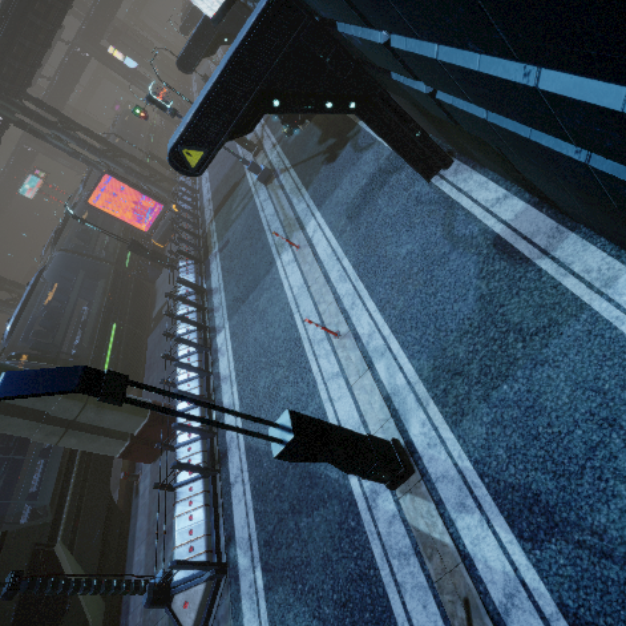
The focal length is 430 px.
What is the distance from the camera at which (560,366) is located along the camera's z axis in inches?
227

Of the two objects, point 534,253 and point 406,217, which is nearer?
point 534,253

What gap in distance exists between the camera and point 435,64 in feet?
13.4

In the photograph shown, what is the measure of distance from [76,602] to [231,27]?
782 inches

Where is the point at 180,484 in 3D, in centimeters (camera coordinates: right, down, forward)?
(-333, 433, 1149)

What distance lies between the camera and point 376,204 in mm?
10902

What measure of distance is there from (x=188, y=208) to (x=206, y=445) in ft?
53.5

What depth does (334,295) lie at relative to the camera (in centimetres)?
1079

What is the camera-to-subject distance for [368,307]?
9.52m

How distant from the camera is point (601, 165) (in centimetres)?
312

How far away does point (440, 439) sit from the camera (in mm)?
6848

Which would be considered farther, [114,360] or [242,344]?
[114,360]

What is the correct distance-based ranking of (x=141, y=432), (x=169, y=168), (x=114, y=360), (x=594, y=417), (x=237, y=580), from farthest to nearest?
(x=169, y=168), (x=114, y=360), (x=141, y=432), (x=237, y=580), (x=594, y=417)

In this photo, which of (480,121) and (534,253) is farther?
(534,253)

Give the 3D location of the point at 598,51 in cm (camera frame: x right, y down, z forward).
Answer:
(139, -128, 189)

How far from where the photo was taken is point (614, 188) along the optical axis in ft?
10.6

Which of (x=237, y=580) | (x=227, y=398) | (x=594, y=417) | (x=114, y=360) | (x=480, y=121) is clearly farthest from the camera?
(x=114, y=360)

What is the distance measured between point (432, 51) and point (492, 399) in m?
4.86

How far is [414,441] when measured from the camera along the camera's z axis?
727 centimetres

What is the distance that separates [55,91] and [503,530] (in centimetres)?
6156

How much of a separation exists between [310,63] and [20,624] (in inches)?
571

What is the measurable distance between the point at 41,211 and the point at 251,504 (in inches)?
2839

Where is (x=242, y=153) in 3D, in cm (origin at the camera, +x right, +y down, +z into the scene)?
(-370, -858, 2263)
